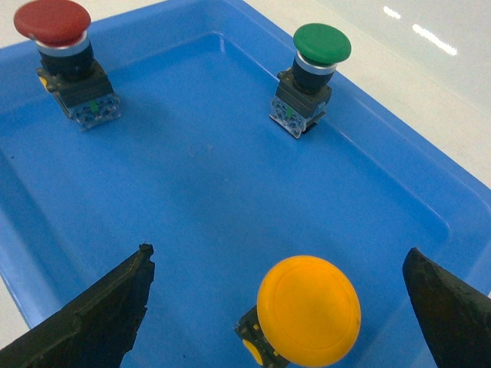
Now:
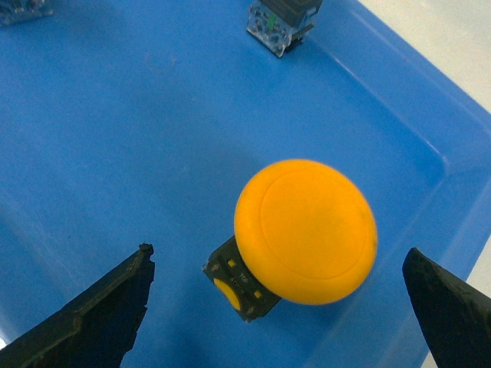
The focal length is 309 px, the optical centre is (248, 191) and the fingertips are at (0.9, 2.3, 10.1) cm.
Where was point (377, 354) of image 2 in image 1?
out of view
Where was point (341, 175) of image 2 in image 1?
[335, 268]
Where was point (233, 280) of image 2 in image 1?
[257, 341]
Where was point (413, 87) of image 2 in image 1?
[414, 162]
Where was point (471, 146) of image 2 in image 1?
[470, 214]
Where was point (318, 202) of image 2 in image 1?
[316, 290]
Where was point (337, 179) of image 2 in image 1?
[331, 272]
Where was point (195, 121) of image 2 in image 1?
[227, 198]
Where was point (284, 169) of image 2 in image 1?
[292, 264]
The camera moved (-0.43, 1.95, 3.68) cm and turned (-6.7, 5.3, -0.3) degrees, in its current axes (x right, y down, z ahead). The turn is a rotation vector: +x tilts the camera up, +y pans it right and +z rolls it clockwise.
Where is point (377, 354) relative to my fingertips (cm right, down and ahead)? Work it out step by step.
Match in image 1: out of view, so can't triangulate
Depth ≈ 11.6 cm
Right of the camera = (x - centre x) · depth / focal length = (377 - 248) · 11.6 / 309 = 4.8 cm
Down from the camera = (y - centre y) · depth / focal length = (354 - 191) · 11.6 / 309 = 6.1 cm
Offset = (right, down, depth) - fingertips = (4.8, 6.1, 11.6) - (0.9, 2.3, 10.1) = (3.9, 3.8, 1.5) cm
Between the fingers? no
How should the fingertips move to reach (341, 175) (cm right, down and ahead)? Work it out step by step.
Match in image 1: (335, 268)
Lens distortion: small
With the camera's turn undone = (335, 268) rotated by (6.7, -5.3, 0.3) degrees = (303, 230)
Parallax in y = 230 - 175 = 55 px
Pixels from centre = 230 - 191 = 39 px
Depth = (focal length · move down - pixels from centre · move ahead) / parallax = (309 · 1.95 - 39 · 3.68) / 55 = (602.55 - 143.52) / 55 = 459.03 / 55 = 8.3 cm
Right of the camera = (x - centre x) · depth / focal length = (341 - 248) · 8.3 / 309 = 2.5 cm
Down from the camera = (y - centre y) · depth / focal length = (175 - 191) · 8.3 / 309 = -0.4 cm
Offset = (right, down, depth) - fingertips = (2.5, -0.4, 8.3) - (0.9, 2.3, 10.1) = (1.6, -2.7, -1.8) cm
Between the fingers? no
